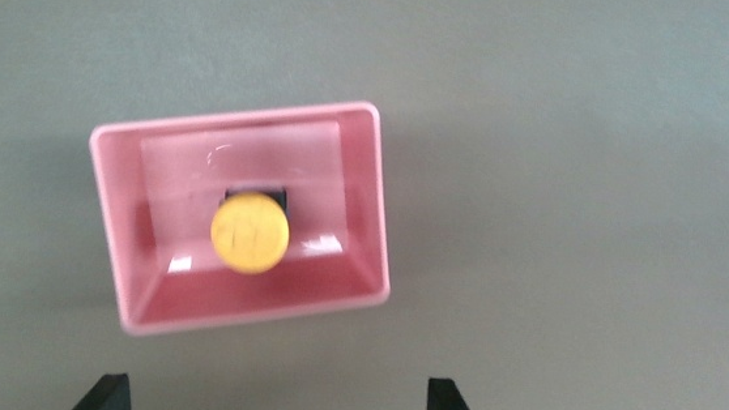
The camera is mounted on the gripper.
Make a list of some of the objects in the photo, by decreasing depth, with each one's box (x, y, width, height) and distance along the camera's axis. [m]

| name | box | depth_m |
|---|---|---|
| pink plastic tray | [90, 102, 299, 232] | 0.317 |
| yellow round cap | [210, 192, 80, 82] | 0.248 |

